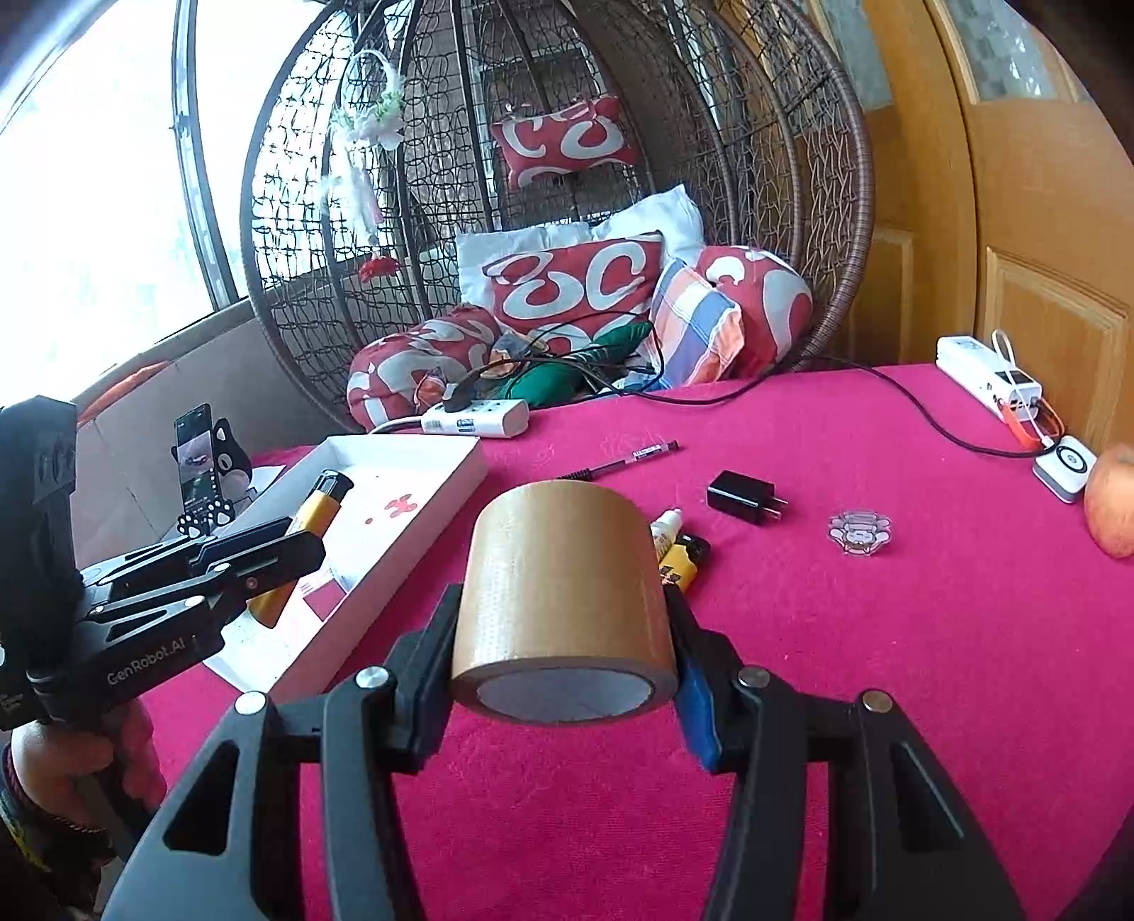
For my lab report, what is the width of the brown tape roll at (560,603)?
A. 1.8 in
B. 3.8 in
A. 1.8 in
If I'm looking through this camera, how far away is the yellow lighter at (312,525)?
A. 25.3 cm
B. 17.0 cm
B. 17.0 cm
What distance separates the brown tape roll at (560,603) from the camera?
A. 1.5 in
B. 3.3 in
B. 3.3 in
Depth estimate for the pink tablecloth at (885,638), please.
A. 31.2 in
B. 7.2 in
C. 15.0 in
B. 7.2 in
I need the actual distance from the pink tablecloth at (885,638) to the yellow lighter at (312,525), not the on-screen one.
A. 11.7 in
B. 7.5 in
A. 11.7 in
